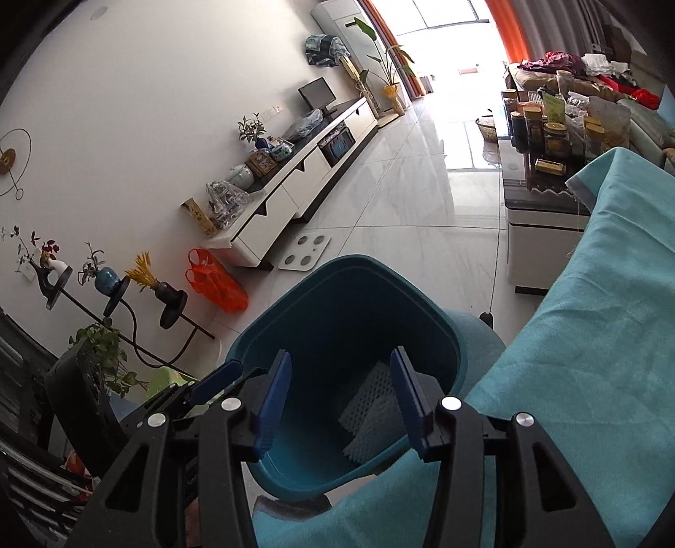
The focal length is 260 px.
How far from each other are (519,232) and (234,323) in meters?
1.45

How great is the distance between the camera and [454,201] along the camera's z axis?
4.036ft

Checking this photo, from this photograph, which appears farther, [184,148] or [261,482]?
[184,148]

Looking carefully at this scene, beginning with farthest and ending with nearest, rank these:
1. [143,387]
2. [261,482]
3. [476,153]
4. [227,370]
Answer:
[476,153], [143,387], [227,370], [261,482]

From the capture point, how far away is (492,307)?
0.81 meters

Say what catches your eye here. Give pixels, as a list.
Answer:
- white perforated foam sheet [371,415]
- turquoise cloth-covered table [590,337]

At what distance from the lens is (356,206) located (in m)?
1.58

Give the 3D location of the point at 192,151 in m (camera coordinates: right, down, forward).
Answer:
(-0.964, -0.920, 1.317)

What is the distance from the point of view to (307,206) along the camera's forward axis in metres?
1.71

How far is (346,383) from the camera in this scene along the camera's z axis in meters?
0.35

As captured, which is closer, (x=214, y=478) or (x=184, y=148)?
(x=214, y=478)

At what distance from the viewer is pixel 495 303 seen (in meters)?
0.81

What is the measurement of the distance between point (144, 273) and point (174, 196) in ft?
1.86

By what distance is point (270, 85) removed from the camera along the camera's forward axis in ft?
5.33

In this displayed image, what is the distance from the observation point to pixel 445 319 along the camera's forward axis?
184 mm

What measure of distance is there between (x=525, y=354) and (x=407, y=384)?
6.2 cm

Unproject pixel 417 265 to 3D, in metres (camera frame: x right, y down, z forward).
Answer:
(0.341, -0.117, 1.092)

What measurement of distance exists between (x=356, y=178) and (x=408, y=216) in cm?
73.4
